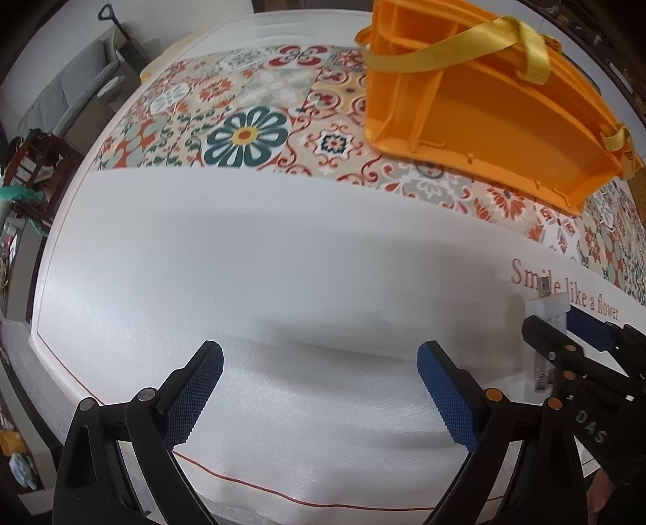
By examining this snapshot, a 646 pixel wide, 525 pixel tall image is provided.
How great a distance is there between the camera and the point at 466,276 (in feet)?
0.57

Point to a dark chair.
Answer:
(36, 170)

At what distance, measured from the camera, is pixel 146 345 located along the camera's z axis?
16.8cm

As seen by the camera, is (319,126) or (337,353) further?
(319,126)

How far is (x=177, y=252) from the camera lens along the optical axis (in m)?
0.19

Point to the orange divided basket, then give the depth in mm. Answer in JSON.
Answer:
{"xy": [505, 121], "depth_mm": 129}

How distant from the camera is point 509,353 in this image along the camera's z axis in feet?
0.51

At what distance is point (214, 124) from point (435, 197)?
24.5 cm

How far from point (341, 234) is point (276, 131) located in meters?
0.13

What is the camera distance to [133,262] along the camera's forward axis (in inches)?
7.38

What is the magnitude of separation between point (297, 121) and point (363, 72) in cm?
13.8

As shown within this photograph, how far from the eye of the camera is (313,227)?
18.8 cm

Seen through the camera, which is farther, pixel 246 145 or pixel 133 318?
pixel 246 145

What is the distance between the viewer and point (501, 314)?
6.46 inches

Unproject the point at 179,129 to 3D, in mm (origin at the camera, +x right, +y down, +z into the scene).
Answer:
(-173, -179, 230)

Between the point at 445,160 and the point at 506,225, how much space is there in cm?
8.6

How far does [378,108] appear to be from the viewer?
17.9 cm

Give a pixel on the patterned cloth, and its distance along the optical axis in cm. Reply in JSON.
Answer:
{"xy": [246, 133], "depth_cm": 21.7}

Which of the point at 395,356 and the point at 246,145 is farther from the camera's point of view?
the point at 246,145

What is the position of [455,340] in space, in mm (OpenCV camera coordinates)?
(101, 49, 162)

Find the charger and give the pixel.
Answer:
(547, 305)
